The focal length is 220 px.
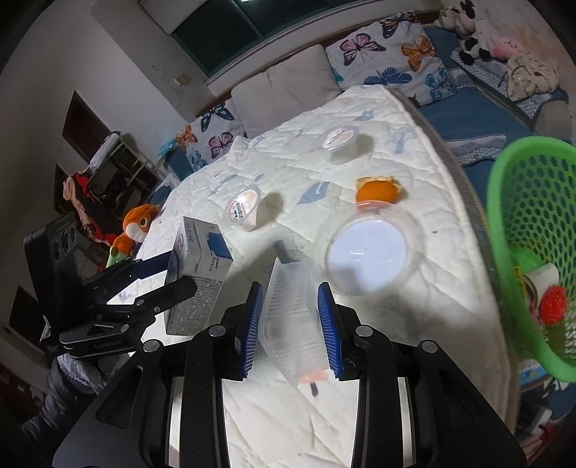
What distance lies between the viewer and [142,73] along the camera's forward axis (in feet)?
3.475

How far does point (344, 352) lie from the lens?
0.073 metres

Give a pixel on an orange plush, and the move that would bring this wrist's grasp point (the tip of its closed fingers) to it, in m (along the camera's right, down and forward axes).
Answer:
(136,226), offset (-0.502, -0.054, 0.475)

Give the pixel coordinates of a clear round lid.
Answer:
(371, 255)

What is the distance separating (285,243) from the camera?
261 millimetres

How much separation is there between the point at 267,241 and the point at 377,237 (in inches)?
5.43

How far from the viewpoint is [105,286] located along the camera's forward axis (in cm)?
16.1

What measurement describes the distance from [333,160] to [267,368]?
27.9 cm

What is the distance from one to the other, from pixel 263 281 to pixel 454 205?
217 mm

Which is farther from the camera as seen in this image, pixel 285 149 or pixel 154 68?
pixel 154 68

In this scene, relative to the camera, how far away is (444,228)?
161 mm

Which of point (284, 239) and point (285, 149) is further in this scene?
point (285, 149)

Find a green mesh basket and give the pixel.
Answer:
(532, 223)

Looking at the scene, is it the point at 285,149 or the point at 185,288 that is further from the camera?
the point at 285,149

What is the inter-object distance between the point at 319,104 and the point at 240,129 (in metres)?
0.489

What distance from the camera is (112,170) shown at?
1.544 meters

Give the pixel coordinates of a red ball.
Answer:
(550, 306)

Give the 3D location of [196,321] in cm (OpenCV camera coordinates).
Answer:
(-9.1, 8.7, 19.0)

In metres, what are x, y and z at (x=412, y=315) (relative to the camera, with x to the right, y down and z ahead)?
(0.091, 0.062, 0.140)

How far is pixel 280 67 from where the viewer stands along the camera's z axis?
90.3 centimetres

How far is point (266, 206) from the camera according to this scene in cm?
32.7

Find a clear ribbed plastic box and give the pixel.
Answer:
[288,323]
